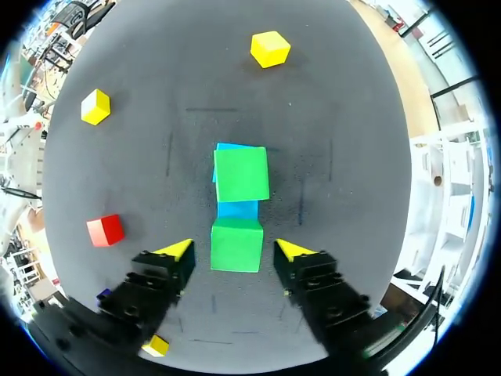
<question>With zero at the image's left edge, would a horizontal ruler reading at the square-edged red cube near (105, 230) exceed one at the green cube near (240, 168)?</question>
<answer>no</answer>
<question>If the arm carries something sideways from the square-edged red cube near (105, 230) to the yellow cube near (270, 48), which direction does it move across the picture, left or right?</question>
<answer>right</answer>
